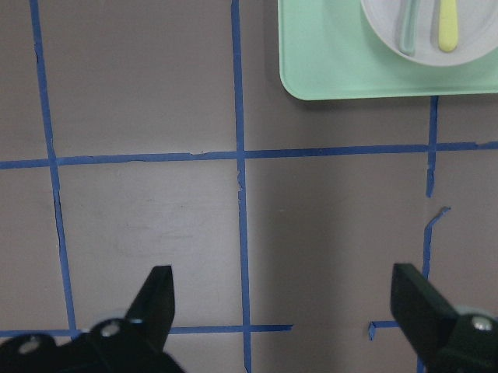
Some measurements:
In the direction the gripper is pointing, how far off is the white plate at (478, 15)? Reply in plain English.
Along the tool axis, the white plate at (478, 15) sits beyond the tool tip by 32.0 centimetres.
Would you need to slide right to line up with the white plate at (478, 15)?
Yes
